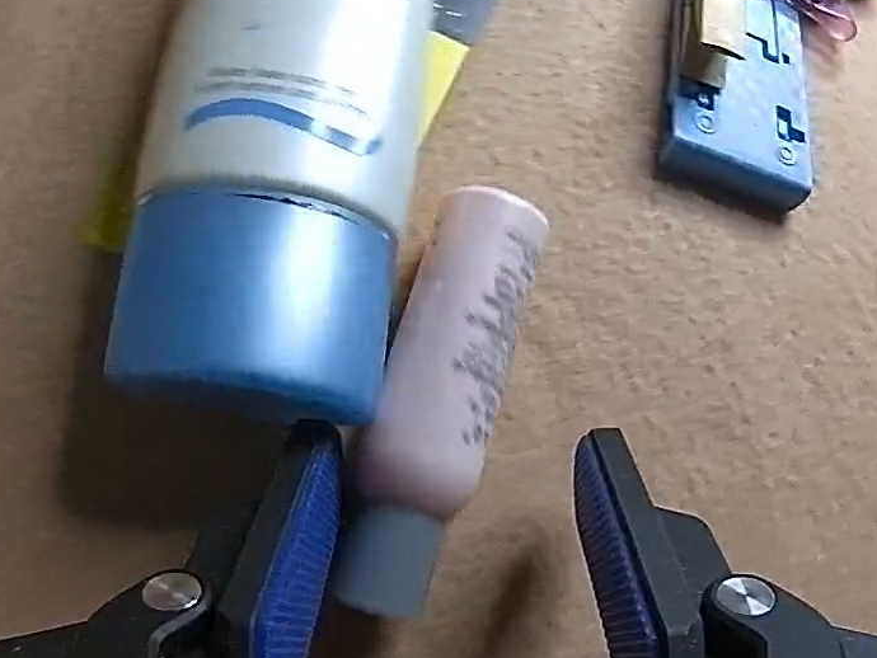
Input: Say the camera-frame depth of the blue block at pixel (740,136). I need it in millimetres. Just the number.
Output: 166
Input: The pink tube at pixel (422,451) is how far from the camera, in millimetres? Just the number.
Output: 112
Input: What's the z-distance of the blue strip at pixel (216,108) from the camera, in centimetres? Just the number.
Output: 11.8
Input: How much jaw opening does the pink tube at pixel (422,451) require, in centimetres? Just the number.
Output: 1.8
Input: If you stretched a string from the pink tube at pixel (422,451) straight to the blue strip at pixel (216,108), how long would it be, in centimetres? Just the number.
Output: 6.1
